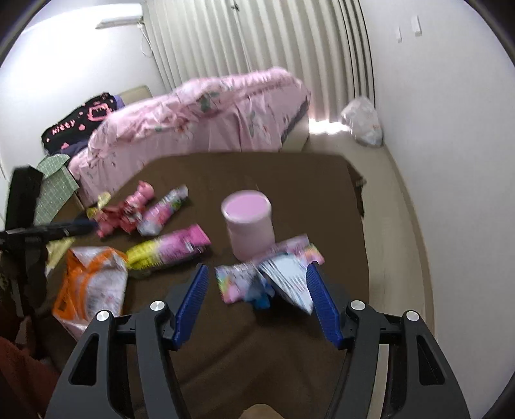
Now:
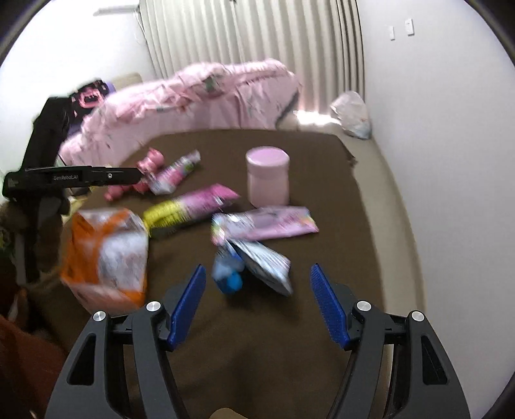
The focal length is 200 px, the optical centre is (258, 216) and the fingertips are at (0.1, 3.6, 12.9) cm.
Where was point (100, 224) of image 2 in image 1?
[88, 262]
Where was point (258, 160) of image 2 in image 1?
[233, 213]
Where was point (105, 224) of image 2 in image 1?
[91, 262]
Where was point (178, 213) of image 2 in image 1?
[151, 257]
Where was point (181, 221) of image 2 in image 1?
[154, 265]
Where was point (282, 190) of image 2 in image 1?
[267, 239]
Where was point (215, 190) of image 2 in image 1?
[192, 233]
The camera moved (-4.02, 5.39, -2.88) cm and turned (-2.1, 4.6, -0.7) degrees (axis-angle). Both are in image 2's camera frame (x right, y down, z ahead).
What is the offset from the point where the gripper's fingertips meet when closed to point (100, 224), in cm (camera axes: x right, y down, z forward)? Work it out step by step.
Match in image 1: (88, 262)
Lens distortion: too large to triangulate
Depth: about 19.9 cm
Right of the camera: about -20.4 cm
Down from the camera: about 1.1 cm
From the fingertips = (right, down, depth) - fingertips = (-20.4, 1.1, 19.9) - (0.1, 3.6, 12.9) = (-20.5, -2.5, 7.0) cm
Would the fingertips close on that exact spot? no
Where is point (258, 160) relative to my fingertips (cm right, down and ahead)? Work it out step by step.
Match in image 1: (233, 213)
Lens distortion: small
With the camera's turn undone = (233, 213) rotated by (2.1, -4.6, 0.7) degrees = (217, 205)
Disparity in y = 205 - 160 = 45 px
Pixels from centre = 205 - 216 = -11 px
Depth = (focal length * move down - pixels from centre * move ahead) / disparity = (200 * 5.39 - (-11) * (-2.88)) / 45 = (1078 - 31.68) / 45 = 1046.32 / 45 = 23.3 cm
Right of the camera: about 0.0 cm
Down from the camera: about -6.8 cm
From the fingertips = (right, down, depth) - fingertips = (0.0, -6.8, 23.3) - (0.1, 3.6, 12.9) = (-0.1, -10.4, 10.4) cm
Would the fingertips close on that exact spot? no
